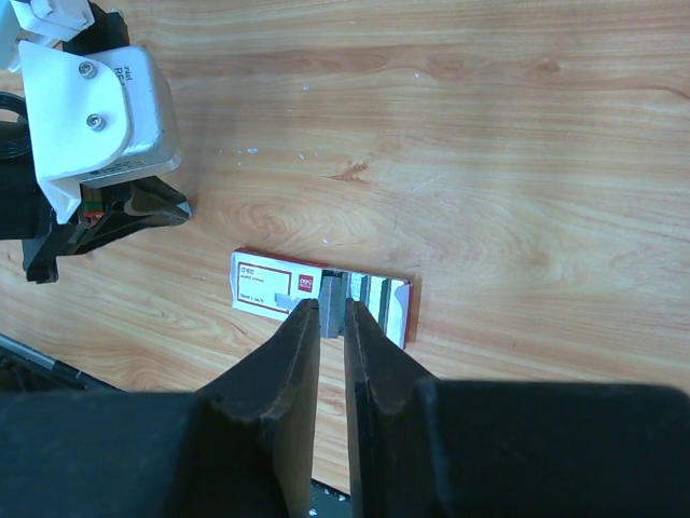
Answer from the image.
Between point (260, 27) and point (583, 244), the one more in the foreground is point (583, 244).
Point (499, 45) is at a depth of 224 mm.
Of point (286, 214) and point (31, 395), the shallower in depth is point (31, 395).
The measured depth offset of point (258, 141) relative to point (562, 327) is 68 mm.
